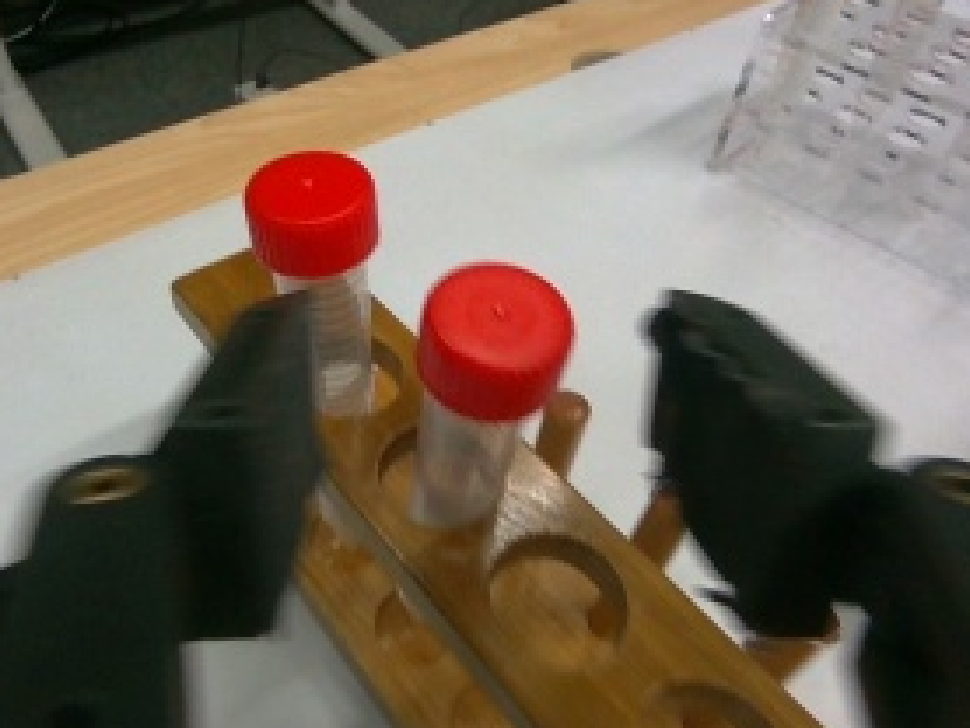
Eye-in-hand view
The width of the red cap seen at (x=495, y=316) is 1.9 cm.
